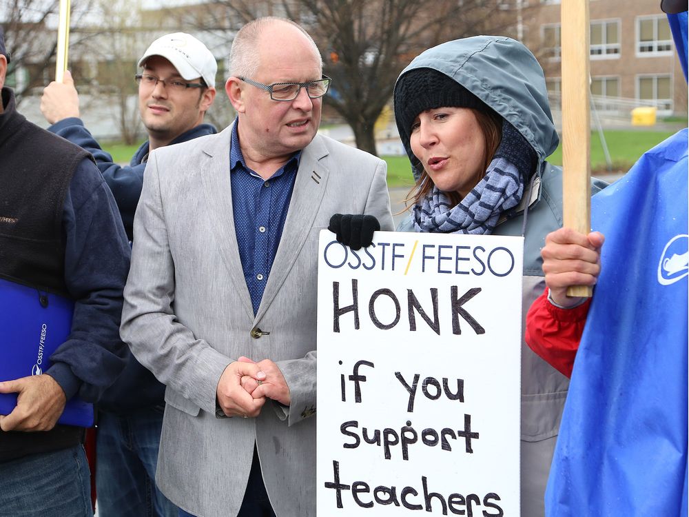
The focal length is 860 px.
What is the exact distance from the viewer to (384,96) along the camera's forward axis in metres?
20.2

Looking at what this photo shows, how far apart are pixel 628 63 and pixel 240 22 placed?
38491mm

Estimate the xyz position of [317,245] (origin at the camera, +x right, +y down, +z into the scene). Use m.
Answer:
(-0.09, -0.04, 2.77)

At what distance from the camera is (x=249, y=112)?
9.27 feet

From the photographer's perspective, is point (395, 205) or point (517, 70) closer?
point (517, 70)

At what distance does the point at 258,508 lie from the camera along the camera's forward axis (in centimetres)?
279

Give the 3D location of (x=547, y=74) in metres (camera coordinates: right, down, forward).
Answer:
(5.59, -5.08, 23.59)

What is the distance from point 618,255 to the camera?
186 centimetres

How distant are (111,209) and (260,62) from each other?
2.26 feet

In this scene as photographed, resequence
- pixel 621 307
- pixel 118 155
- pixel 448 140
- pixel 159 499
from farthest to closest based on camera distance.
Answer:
pixel 118 155, pixel 159 499, pixel 448 140, pixel 621 307

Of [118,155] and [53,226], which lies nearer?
[53,226]

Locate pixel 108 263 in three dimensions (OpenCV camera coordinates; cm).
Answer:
(-78, 2, 283)

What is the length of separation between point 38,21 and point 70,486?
15.2 metres

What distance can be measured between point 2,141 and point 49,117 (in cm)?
105

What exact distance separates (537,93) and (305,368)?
107 centimetres

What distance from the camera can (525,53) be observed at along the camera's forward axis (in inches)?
99.2

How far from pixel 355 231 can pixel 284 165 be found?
0.60 m

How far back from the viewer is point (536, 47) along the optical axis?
22938 millimetres

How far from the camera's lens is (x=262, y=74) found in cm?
279

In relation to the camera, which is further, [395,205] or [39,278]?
[395,205]

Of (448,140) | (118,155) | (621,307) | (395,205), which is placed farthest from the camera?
(118,155)

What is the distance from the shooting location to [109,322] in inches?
110

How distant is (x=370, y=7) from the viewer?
21172 mm
